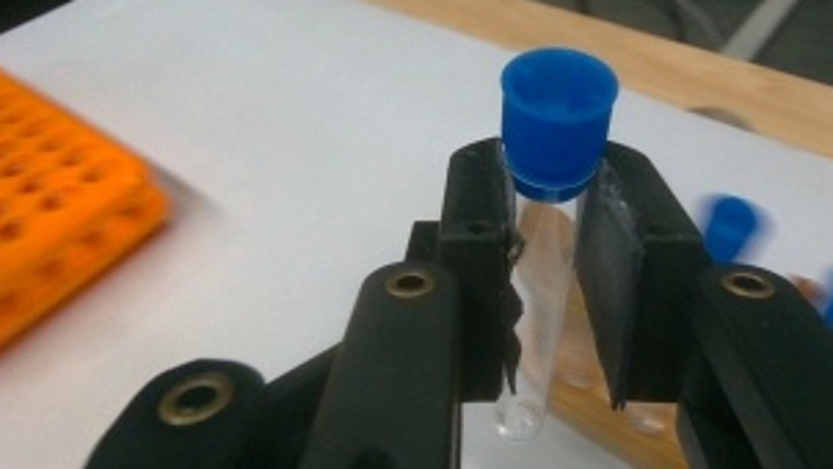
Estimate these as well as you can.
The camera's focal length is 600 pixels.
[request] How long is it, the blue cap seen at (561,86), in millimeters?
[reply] About 21 mm.
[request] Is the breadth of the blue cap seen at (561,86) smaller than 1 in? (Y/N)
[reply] Y
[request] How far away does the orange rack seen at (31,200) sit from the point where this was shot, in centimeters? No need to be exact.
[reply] 29 cm or so.
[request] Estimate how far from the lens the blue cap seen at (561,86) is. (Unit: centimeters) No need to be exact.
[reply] The blue cap seen at (561,86) sits about 8 cm away.
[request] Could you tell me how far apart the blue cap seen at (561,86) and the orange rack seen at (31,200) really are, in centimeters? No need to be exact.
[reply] Estimated: 32 cm.
